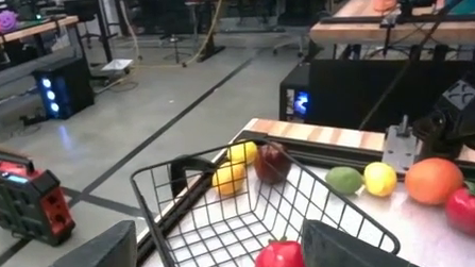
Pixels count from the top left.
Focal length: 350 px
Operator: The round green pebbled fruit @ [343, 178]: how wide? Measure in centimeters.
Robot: 5.6
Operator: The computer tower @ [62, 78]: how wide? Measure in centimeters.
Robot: 51.6
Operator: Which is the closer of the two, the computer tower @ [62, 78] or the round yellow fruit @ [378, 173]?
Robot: round yellow fruit
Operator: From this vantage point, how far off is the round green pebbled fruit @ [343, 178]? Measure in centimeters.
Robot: 58.2
